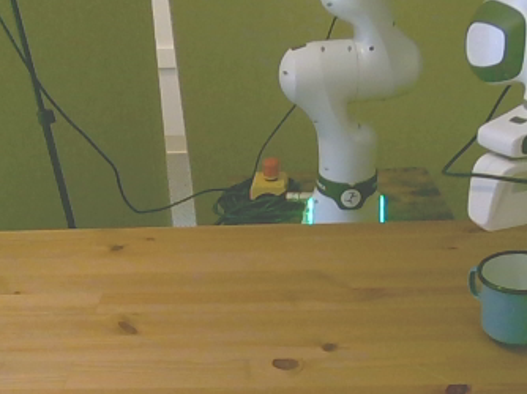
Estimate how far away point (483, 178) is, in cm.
63.1
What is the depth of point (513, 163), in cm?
61.2
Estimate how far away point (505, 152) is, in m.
0.605
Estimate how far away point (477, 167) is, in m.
0.643
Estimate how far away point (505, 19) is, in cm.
62.1
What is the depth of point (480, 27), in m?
0.656
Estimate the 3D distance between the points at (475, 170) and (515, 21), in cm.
15.0
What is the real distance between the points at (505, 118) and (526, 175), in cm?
6.3
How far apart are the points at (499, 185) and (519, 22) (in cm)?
16.0
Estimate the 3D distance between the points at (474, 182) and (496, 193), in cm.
3.0
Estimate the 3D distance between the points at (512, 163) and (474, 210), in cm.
6.3
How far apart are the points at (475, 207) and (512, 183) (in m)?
0.042
